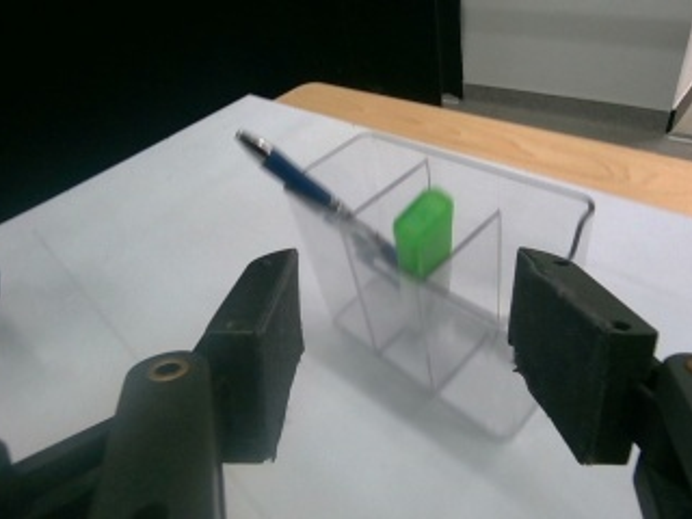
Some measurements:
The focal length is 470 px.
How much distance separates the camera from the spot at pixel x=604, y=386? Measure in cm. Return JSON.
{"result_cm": 7.0}
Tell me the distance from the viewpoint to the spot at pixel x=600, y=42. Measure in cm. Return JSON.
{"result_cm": 142.3}
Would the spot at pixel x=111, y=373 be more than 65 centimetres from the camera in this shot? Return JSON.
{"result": false}
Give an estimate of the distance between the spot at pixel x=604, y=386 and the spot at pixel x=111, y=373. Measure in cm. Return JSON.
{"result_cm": 30.3}
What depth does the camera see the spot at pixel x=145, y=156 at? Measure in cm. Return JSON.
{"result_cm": 53.8}
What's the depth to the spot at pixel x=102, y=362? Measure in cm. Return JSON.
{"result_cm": 31.0}
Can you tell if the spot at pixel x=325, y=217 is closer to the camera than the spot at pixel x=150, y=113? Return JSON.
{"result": true}
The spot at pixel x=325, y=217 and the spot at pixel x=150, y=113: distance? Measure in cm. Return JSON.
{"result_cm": 102.5}
